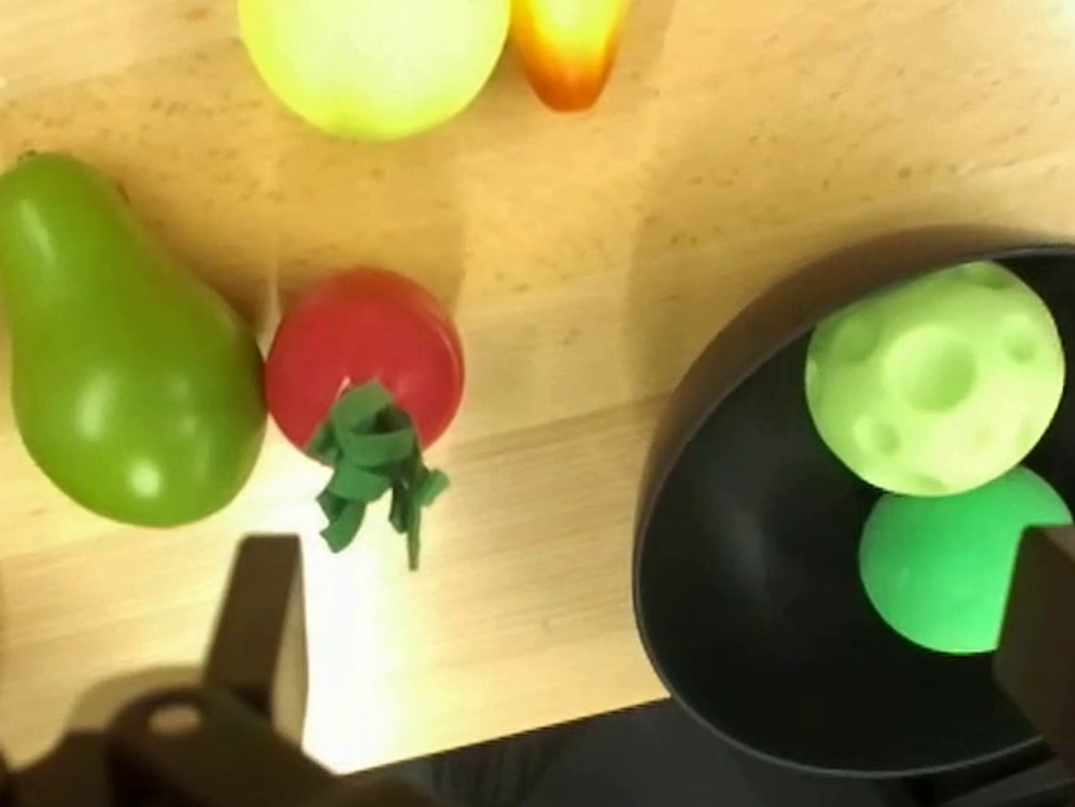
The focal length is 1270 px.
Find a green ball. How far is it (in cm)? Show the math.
Location: (939, 544)
Endpoints: (900, 633), (992, 482)
Apparent size = √((992 − 900)² + (633 − 482)²) = 177 px
Real size ≈ 4.9 cm
Depth = focal length × real size / apparent size = 1270 × 4.9 / 177 = 35.2 cm
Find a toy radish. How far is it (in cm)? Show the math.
Location: (362, 362)
Endpoints: (267, 397), (447, 426)
Apparent size = √((447 − 267)² + (426 − 397)²) = 182 px
Real size ≈ 4.5 cm
Depth = focal length × real size / apparent size = 1270 × 4.5 / 182 = 31.4 cm
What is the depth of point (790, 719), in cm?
37.9
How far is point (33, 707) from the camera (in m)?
0.417
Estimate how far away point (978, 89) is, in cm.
32.9
